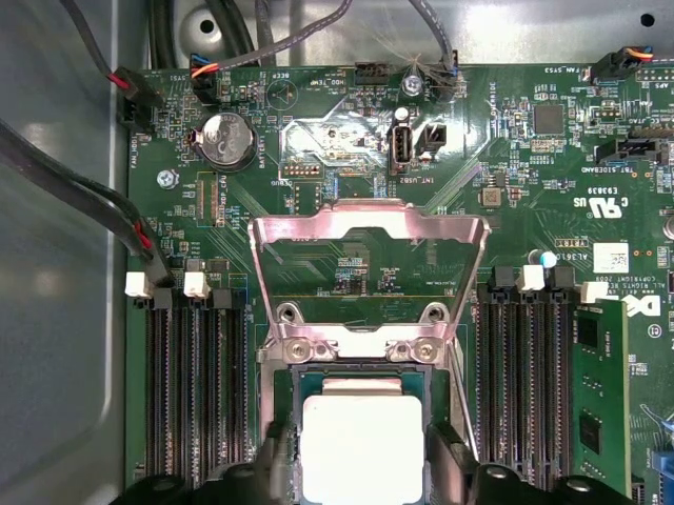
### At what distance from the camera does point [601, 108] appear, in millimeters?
About 158 millimeters

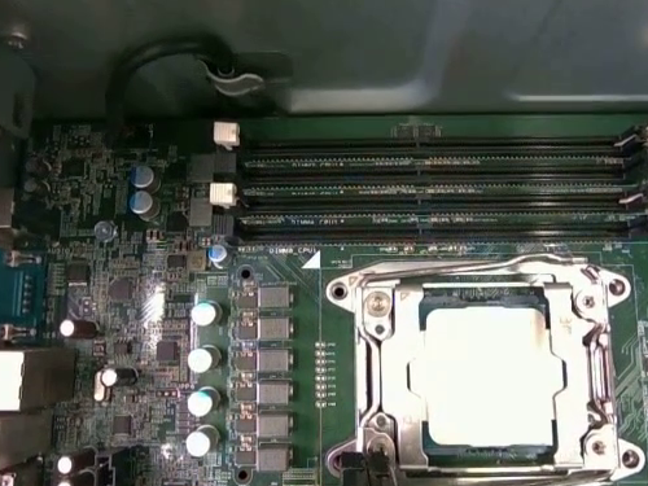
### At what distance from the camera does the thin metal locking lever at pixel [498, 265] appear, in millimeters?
About 169 millimeters

